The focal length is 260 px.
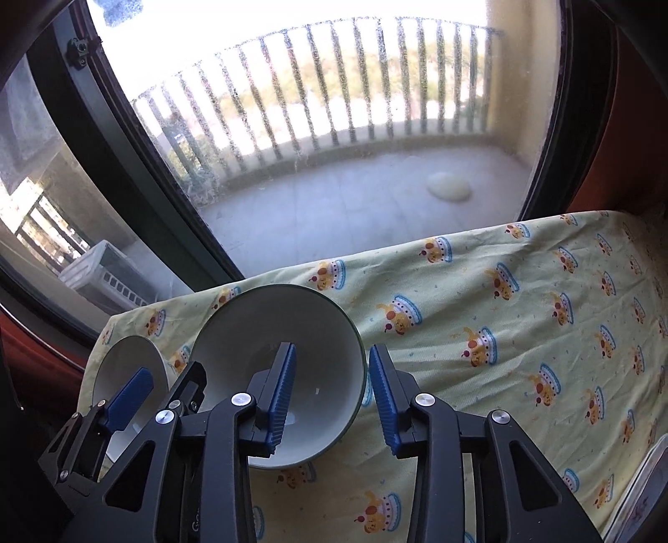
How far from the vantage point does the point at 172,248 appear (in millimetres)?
378

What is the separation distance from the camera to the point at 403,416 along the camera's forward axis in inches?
2.83

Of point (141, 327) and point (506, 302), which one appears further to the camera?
point (141, 327)

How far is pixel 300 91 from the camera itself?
0.286 m

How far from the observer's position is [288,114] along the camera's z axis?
313 millimetres

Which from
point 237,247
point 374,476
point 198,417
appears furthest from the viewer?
point 237,247

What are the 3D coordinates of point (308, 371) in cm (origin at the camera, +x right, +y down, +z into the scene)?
(-1.8, 6.5, 18.8)

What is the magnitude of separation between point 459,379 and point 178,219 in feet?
1.485

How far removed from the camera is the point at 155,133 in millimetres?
272

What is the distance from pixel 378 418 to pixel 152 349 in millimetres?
199

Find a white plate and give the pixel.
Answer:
(651, 493)

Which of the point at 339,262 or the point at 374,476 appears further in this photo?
the point at 339,262

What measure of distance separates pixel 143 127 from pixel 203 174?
141 mm

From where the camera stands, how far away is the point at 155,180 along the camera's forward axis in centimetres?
31.0

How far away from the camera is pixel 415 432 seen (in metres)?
0.066

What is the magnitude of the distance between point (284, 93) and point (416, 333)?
1.154 ft

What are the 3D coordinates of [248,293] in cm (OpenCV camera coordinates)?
(-6.3, 0.5, 18.7)

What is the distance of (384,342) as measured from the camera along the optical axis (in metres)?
0.217
